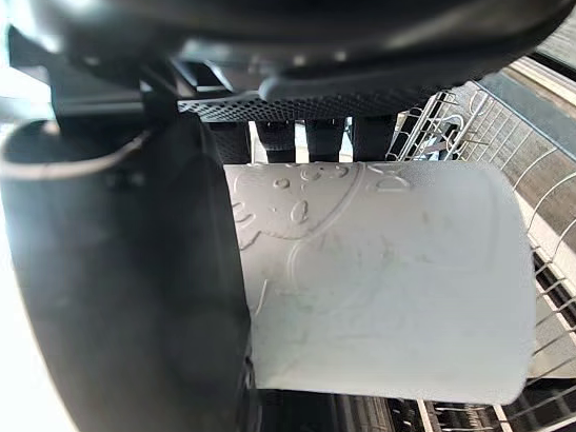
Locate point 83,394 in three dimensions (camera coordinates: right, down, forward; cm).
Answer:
(-2.8, 2.4, 4.5)

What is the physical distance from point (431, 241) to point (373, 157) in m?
0.053

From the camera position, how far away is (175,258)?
5.1cm

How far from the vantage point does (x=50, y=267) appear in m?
0.043

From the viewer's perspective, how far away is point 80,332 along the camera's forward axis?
4.5 centimetres

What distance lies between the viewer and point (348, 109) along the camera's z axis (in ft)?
0.257

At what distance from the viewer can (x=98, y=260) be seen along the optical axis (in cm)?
4.4

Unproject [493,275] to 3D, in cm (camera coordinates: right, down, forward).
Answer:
(4.5, 1.3, 6.8)

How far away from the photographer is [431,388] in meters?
0.076

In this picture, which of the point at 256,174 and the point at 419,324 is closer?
the point at 419,324

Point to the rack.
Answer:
(554, 297)

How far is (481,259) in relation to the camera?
0.069 meters

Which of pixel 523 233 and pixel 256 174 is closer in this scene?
pixel 523 233

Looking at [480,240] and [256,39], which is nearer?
[256,39]

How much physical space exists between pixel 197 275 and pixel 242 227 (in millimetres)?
28

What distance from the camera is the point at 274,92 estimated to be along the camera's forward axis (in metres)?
0.061

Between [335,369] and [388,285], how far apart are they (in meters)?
0.024

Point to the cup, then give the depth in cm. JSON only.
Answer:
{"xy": [383, 278], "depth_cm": 7.1}

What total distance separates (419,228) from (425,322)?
0.021 metres
